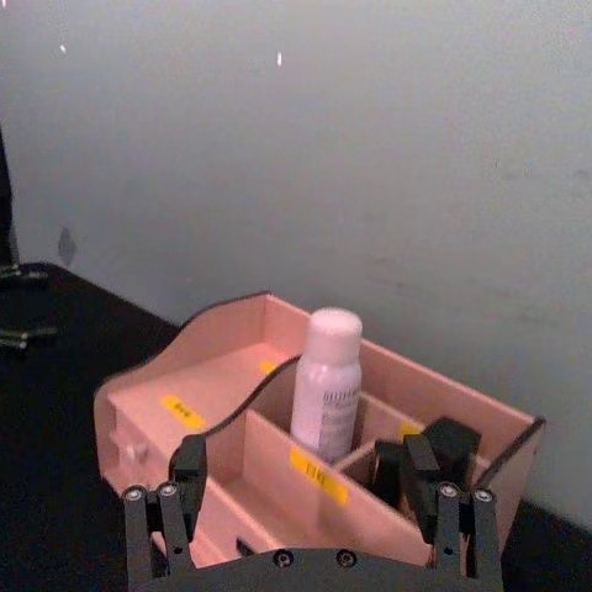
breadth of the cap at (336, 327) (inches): 1.4
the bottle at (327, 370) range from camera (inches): 12.2
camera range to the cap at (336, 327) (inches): 11.9
